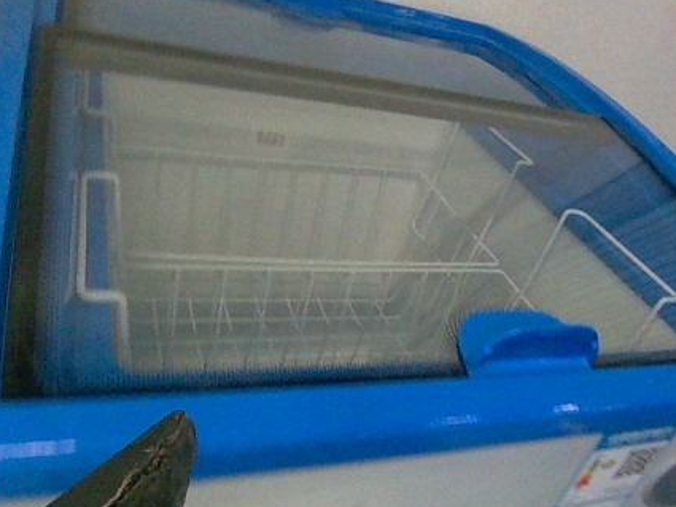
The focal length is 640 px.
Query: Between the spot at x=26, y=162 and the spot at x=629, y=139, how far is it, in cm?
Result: Around 52.7 cm.
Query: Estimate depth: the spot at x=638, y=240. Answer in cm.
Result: Around 55.3 cm.
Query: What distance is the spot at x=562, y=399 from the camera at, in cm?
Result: Around 30.3 cm.
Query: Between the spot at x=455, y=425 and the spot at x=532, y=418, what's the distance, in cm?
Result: Around 4.5 cm.
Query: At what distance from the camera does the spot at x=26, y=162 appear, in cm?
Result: Around 32.4 cm.
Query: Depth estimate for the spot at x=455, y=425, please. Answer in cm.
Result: Around 27.2 cm.
